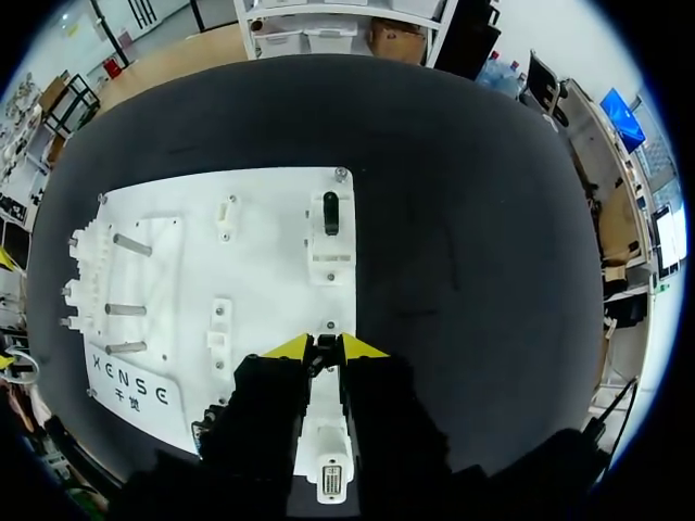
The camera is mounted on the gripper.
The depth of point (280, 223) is 6in.
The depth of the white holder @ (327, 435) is 4in.
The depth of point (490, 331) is 6in.
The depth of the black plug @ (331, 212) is 5in.
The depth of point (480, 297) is 6in.
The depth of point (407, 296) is 6in.
